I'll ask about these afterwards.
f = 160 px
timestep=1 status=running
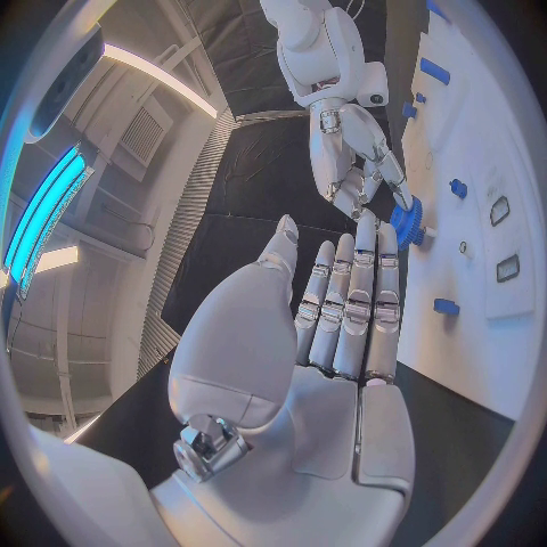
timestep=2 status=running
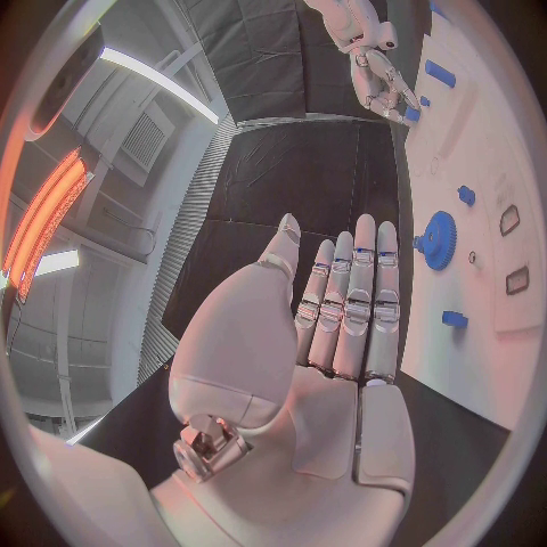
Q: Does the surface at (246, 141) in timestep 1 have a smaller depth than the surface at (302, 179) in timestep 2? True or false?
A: False.
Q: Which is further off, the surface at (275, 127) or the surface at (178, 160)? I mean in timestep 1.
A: The surface at (178, 160).
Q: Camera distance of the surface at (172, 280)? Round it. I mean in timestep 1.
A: Approx. 1.15 m.
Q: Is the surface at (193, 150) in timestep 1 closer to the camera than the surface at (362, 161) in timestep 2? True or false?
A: False.
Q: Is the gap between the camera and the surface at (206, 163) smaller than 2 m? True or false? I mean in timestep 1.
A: True.
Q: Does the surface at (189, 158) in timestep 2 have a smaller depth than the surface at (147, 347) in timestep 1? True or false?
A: False.
